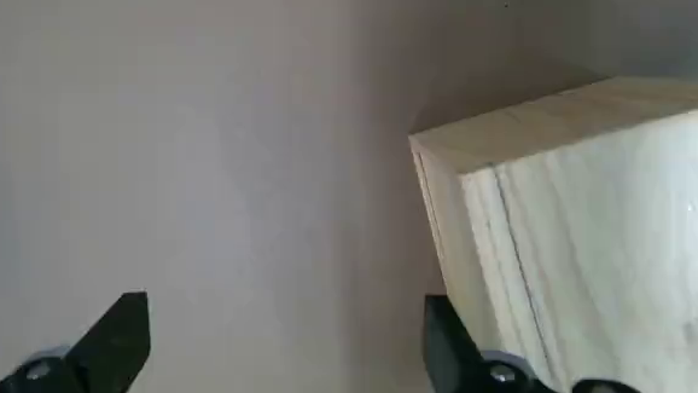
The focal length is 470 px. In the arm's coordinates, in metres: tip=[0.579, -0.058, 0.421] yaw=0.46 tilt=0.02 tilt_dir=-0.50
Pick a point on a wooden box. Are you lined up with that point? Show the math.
Wooden box: at (577, 214)
Going straight down, the gripper lands at: (307, 140)
Gap right in the image ≈ 0.223 m
Gap up in the image ≈ -0.036 m
Image right, in the arm's axes = (cos(yaw), sin(yaw)) = (cos(0.46), sin(0.46)) = (0.896, 0.444)
Image up, in the arm's axes = (-sin(yaw), cos(yaw)) = (-0.444, 0.896)
Move = gap right * image right + gap up * image up = 0.223 * (0.896, 0.444) + (-0.036) * (-0.444, 0.896) = (0.216, 0.067) m
Target = tip + move = (0.579, -0.058) + (0.216, 0.067) = (0.795, 0.009) m
Length of the move = sqrt(0.216^2 + 0.067^2) = 0.226 m
Lined up (within 0.02 m)? 0.226 >= 0.02, so no
